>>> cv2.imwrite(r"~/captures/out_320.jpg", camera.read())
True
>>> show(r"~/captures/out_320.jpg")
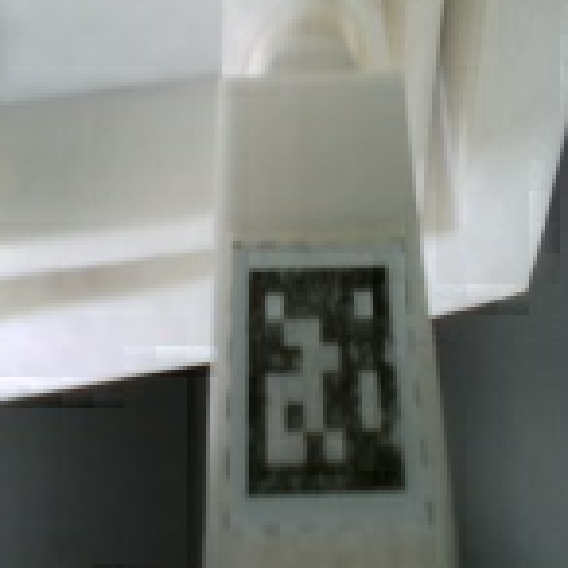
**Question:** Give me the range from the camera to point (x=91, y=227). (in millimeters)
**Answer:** Somewhere near 149 mm.

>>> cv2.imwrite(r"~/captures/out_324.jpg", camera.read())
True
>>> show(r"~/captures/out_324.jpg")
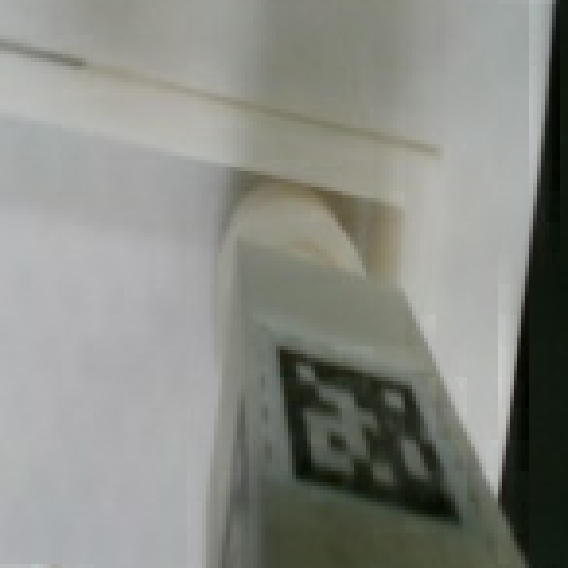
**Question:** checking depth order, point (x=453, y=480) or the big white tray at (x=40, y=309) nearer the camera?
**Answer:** The closer one is point (x=453, y=480).

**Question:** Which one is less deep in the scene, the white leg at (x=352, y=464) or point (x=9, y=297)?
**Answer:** The white leg at (x=352, y=464) is closer.

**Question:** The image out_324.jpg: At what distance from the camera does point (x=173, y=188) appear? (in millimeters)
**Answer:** 146 mm from the camera.

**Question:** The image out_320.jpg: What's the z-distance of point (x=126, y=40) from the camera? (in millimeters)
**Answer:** Maybe 154 mm.

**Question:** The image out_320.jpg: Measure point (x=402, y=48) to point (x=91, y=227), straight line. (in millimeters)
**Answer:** About 77 mm apart.

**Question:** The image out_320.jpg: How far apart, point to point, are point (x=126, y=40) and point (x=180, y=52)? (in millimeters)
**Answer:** It's about 13 mm.

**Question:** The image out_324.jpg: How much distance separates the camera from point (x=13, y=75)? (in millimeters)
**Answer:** Close to 115 mm.

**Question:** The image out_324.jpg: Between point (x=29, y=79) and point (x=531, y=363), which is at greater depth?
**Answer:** I'd go with point (x=531, y=363).

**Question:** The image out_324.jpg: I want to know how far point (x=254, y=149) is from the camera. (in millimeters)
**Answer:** Depth: 122 mm.

